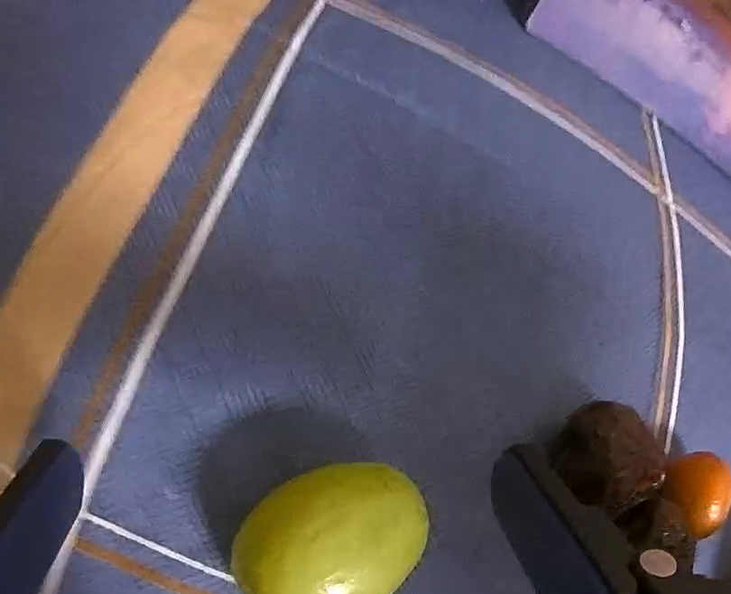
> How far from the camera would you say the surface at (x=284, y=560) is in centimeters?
around 10.8 cm
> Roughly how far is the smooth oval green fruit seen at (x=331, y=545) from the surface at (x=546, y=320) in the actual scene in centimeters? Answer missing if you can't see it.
around 11.9 cm
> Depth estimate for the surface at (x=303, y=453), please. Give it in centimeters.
around 14.7 cm
